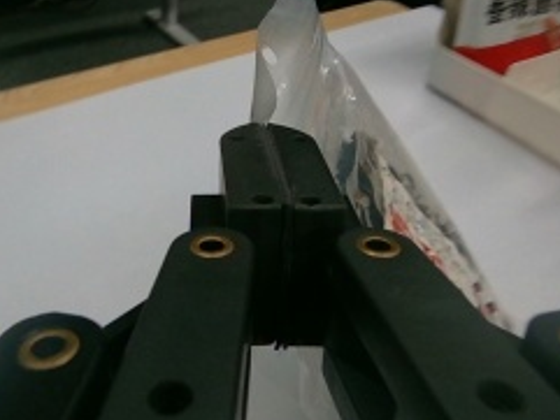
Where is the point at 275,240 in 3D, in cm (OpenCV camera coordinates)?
(-0.1, 0.5, 8.8)

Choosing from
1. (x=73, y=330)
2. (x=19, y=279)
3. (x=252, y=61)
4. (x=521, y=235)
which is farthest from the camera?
(x=252, y=61)

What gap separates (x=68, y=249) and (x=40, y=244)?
1.9 centimetres

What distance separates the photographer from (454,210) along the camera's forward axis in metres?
0.419

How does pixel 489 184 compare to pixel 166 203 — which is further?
pixel 489 184

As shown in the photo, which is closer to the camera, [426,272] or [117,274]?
[426,272]

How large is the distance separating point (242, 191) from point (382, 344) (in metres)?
0.038

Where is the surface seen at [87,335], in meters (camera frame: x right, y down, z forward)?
(-0.023, 0.015, 0.059)

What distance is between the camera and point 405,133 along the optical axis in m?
0.489

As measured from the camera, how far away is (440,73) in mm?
535

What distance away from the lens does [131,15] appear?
2087 millimetres

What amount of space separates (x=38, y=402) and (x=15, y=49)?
6.681 ft

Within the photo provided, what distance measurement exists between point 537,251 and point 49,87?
0.456 m

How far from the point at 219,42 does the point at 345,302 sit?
0.562m

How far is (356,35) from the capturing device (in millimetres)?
638

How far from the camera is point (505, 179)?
0.460 meters

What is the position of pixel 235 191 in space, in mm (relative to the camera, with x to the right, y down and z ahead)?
(-8, -3, 91)

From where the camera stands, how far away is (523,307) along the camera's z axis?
356mm

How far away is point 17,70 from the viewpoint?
165.1 cm

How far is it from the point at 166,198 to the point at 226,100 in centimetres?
15.1

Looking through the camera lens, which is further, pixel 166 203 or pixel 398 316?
pixel 166 203

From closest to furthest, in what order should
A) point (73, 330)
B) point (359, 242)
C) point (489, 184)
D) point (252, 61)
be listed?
point (73, 330) → point (359, 242) → point (489, 184) → point (252, 61)

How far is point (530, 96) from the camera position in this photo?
0.469m
